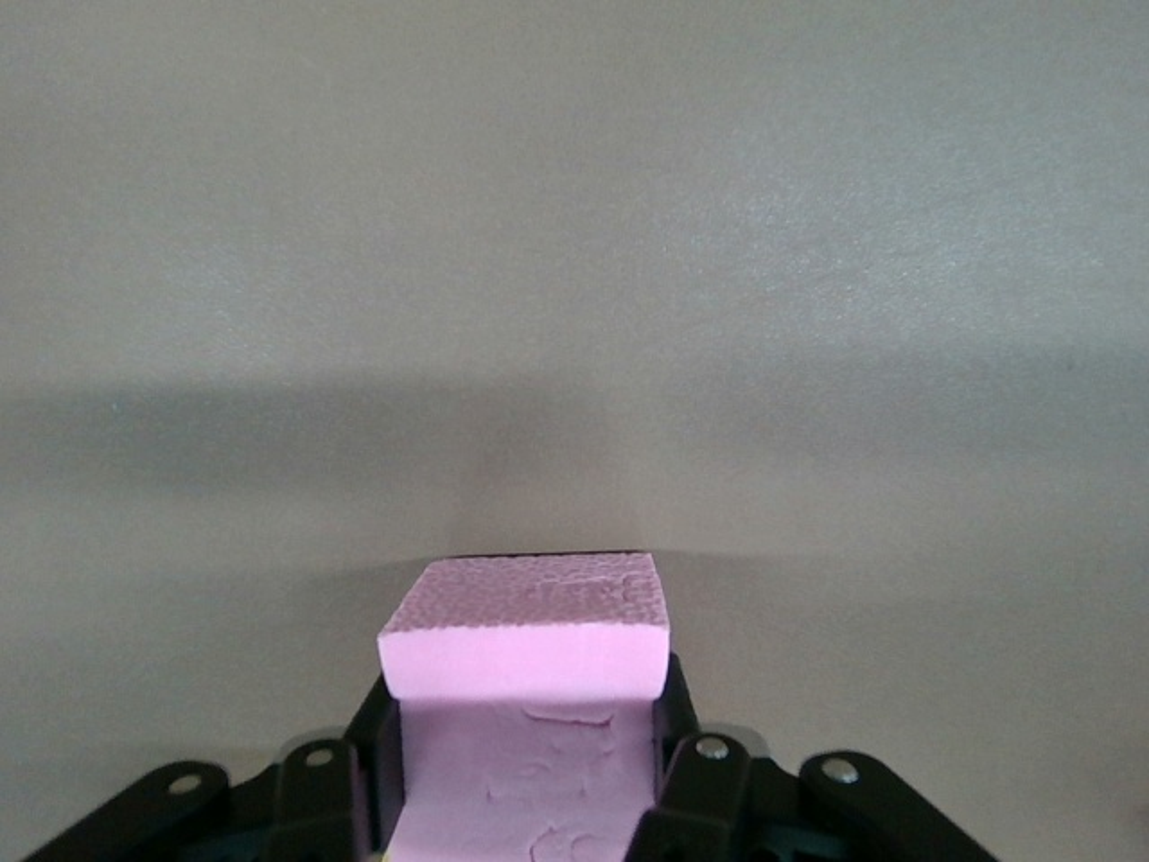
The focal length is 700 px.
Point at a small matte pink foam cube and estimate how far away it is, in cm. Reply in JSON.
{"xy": [561, 627], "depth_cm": 13.3}
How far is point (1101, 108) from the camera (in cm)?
17.9
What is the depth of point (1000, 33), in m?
0.177
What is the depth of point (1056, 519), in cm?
19.3
